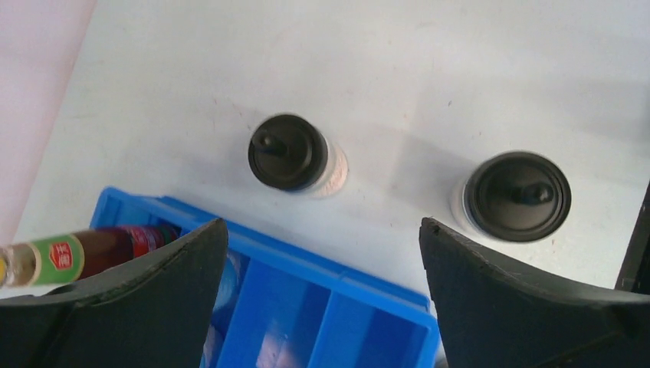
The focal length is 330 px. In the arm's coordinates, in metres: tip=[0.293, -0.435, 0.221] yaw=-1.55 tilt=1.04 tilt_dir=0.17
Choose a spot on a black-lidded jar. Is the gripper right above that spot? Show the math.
Black-lidded jar: at (510, 202)
Going straight down, the gripper lands at: (374, 228)
Error right in the image ~ 0.101 m
Error up in the image ~ 0.014 m
Image right, in the arm's axes = (cos(yaw), sin(yaw)) = (cos(-1.55), sin(-1.55)) = (0.021, -1.000)
Image up, in the arm's axes = (-sin(yaw), cos(yaw)) = (1.000, 0.021)
Move = error right * image right + error up * image up = 0.101 * (0.021, -1.000) + 0.014 * (1.000, 0.021) = (0.016, -0.101) m
New position = tip + move = (0.293, -0.435) + (0.016, -0.101) = (0.309, -0.536) m
Distance to move = sqrt(0.016**2 + (-0.101)**2) = 0.102 m
Lined up (within 0.02 m)? 0.102 >= 0.02, so no
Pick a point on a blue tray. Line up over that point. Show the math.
Blue tray: at (307, 294)
Going straight down, the gripper lands at: (374, 228)
Error right in the image ~ -0.072 m
Error up in the image ~ -0.070 m
Image right, in the arm's axes = (cos(yaw), sin(yaw)) = (cos(-1.55), sin(-1.55)) = (0.021, -1.000)
Image up, in the arm's axes = (-sin(yaw), cos(yaw)) = (1.000, 0.021)
Move = error right * image right + error up * image up = -0.072 * (0.021, -1.000) + (-0.070) * (1.000, 0.021) = (-0.072, 0.071) m
New position = tip + move = (0.293, -0.435) + (-0.072, 0.071) = (0.221, -0.364) m
Distance to move = sqrt((-0.072)**2 + 0.071**2) = 0.101 m
Lined up before moving (within 0.02 m)? 0.101 >= 0.02, so no
